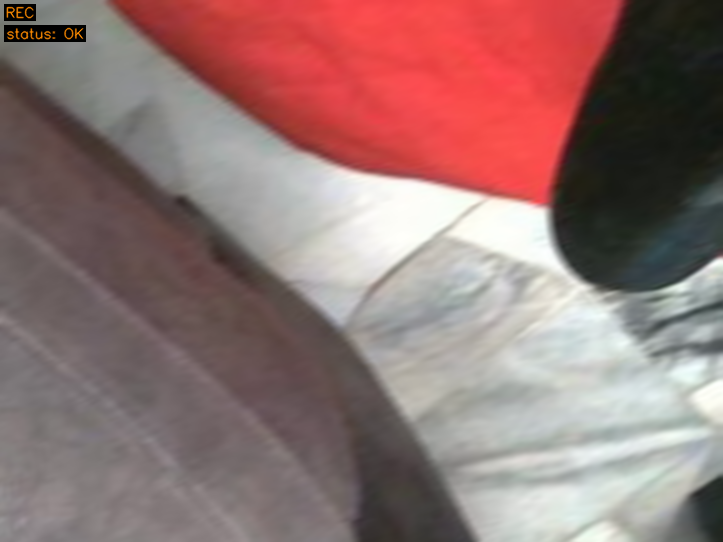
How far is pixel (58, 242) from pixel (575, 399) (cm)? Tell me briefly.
It comes to 73.1cm.

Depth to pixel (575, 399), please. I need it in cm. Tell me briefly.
It's 97.5cm away.

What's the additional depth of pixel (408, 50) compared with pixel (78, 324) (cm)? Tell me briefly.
7.8cm farther.

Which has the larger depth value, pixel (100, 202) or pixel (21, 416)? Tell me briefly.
The farther one is pixel (100, 202).

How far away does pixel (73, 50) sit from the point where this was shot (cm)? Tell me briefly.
Depth: 64.3cm.

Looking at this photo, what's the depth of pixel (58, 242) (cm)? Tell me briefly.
It's 32.3cm away.

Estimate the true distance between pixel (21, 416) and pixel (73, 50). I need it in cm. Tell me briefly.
I'd say 41.8cm.

